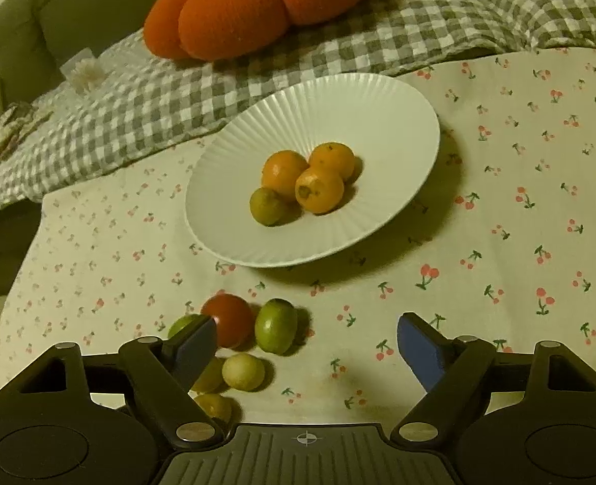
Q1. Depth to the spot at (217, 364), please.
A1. Roughly 0.234 meters from the viewpoint.

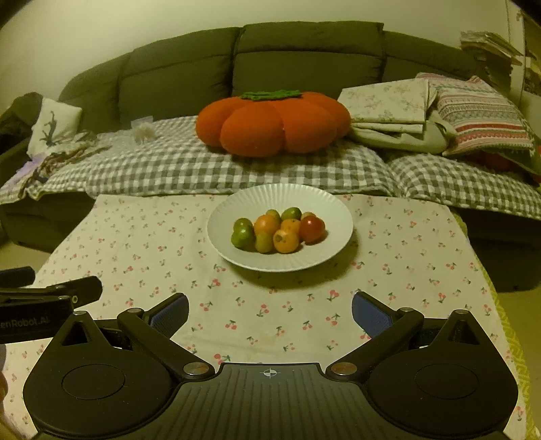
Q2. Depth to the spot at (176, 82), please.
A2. Roughly 0.857 meters from the viewpoint.

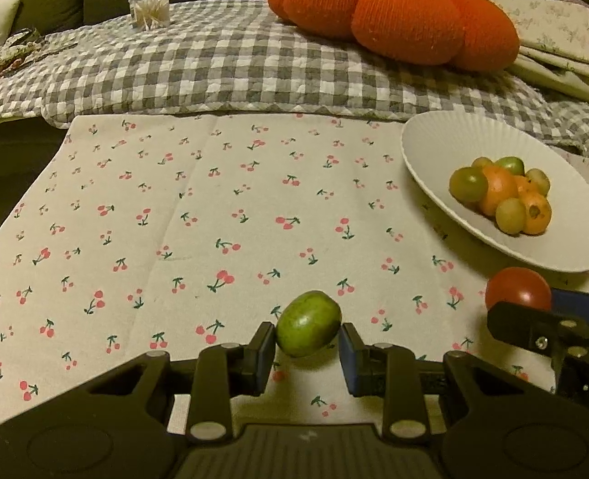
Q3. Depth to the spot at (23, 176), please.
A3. Roughly 0.406 meters from the viewpoint.

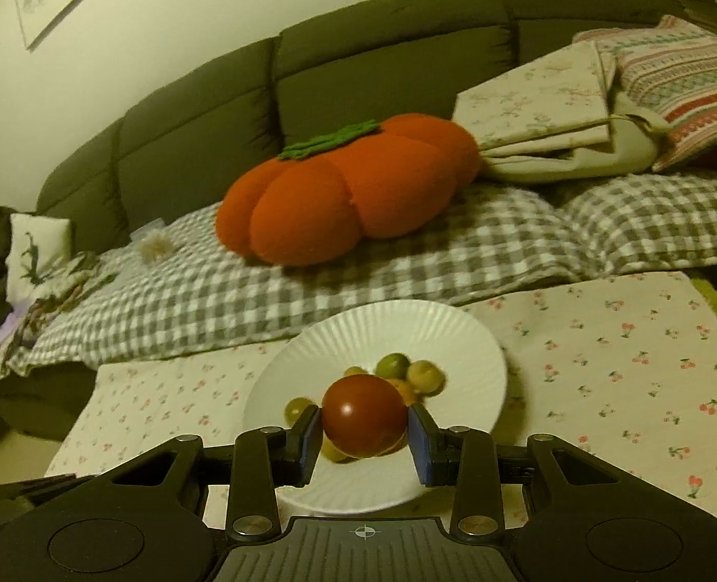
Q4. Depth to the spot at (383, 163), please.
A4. Roughly 0.388 meters from the viewpoint.

